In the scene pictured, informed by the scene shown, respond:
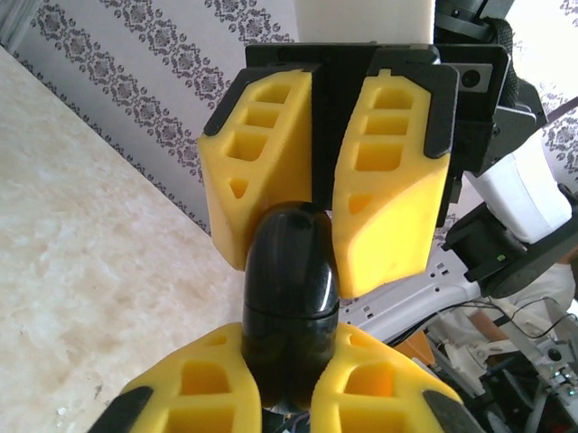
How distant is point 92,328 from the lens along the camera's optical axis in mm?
405

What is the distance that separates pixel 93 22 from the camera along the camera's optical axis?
0.677 meters

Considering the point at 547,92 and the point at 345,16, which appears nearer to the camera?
the point at 345,16

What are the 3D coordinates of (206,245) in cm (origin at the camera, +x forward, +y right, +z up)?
(69.0, -14.9, -5.1)

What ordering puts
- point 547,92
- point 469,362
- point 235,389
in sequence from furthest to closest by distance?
point 469,362 → point 547,92 → point 235,389

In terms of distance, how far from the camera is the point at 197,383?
74 mm

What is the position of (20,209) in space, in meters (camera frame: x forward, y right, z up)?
(0.441, -0.329, 0.012)

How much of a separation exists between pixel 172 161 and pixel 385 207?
73.4 centimetres

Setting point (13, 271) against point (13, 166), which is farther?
point (13, 166)

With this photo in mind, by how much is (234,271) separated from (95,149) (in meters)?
0.340

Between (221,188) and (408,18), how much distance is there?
3.68 inches

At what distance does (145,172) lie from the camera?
2.529 feet

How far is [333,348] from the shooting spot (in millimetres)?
78

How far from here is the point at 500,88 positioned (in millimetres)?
124

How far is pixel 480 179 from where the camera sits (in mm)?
293

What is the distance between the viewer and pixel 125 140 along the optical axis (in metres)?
0.752

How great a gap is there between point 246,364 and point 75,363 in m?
0.376

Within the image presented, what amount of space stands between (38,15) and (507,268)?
0.902 meters

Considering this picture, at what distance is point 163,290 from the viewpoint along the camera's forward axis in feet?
1.730

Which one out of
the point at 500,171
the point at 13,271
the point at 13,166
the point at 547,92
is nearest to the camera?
the point at 500,171

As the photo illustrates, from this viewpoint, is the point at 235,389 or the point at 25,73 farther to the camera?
the point at 25,73

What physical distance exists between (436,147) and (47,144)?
24.77 inches

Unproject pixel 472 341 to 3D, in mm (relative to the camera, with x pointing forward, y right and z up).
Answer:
(1294, 698, -449)
